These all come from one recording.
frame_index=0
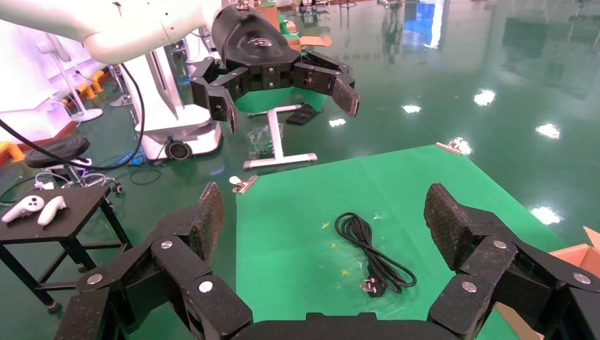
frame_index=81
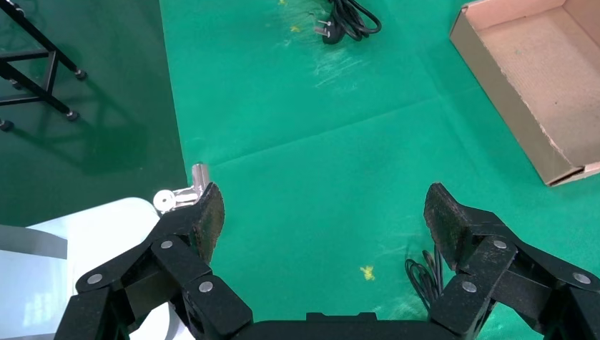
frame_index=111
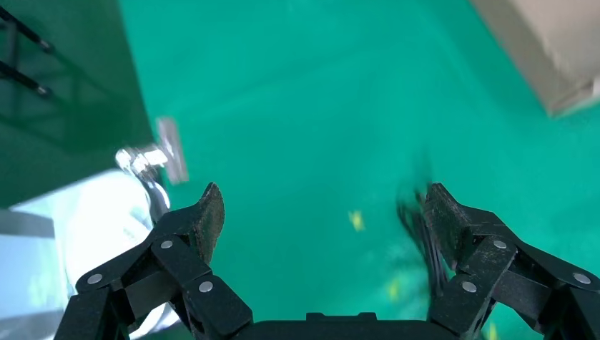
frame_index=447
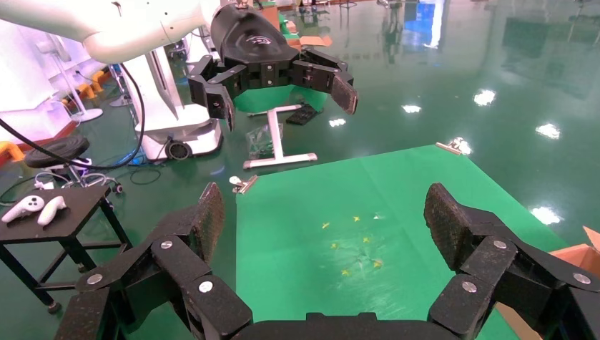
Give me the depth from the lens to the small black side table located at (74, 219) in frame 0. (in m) 1.11 meters
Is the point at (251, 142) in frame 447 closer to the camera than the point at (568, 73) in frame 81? no
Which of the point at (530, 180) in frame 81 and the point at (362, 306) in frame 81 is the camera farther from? the point at (530, 180) in frame 81
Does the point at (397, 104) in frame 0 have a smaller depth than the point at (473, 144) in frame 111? no
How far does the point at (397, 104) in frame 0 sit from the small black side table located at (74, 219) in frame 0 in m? 2.22 meters
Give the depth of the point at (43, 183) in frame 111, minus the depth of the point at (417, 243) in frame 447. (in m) 0.56 meters
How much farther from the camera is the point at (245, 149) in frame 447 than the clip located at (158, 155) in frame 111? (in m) 2.11 meters
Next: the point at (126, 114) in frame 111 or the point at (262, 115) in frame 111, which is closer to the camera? the point at (262, 115) in frame 111
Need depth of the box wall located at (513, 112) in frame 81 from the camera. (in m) 0.37 meters
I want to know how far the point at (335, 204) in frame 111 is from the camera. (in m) 0.30 meters
